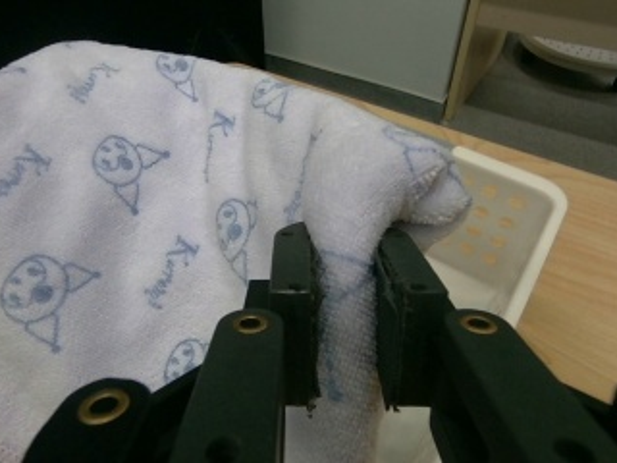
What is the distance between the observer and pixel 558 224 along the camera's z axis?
0.201 meters

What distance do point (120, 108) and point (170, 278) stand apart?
7.2cm

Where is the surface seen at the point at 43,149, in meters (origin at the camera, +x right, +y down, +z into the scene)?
(-0.094, -0.029, 0.146)

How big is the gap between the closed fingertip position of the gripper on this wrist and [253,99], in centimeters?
6.8

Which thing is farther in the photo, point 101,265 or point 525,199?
point 525,199

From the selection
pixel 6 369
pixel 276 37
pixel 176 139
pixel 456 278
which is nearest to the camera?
pixel 6 369

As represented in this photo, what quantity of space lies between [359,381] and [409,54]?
4.525ft

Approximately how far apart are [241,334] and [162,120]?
4.71 inches

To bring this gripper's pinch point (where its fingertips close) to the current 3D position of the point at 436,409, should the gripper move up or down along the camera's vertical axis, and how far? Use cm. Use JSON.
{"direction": "down", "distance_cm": 2.6}

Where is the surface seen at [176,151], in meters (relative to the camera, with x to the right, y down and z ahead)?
(-0.050, -0.030, 0.157)

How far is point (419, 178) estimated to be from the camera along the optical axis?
0.092 metres

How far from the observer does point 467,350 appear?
0.064 m

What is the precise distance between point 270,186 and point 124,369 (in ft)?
0.238

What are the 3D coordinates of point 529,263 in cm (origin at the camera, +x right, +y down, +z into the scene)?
(9.7, 1.4, 18.6)

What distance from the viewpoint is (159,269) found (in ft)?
0.459

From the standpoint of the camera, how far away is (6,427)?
12.0cm

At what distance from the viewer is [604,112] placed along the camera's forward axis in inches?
55.06

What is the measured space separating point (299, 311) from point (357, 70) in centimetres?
146.2

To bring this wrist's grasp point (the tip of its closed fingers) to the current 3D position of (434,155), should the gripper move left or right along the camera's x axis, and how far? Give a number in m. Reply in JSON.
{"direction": "right", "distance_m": 0.021}

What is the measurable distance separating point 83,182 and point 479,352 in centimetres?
13.4

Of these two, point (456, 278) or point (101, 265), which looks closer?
point (101, 265)

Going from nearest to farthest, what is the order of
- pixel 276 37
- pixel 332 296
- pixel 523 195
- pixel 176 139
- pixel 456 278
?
1. pixel 332 296
2. pixel 176 139
3. pixel 523 195
4. pixel 456 278
5. pixel 276 37

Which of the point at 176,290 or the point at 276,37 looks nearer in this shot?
the point at 176,290

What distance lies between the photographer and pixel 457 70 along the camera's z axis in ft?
4.193

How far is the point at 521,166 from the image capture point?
0.355m

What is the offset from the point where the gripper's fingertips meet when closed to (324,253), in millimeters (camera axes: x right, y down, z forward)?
(-3, -1, -19)

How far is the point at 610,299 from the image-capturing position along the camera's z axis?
266 millimetres
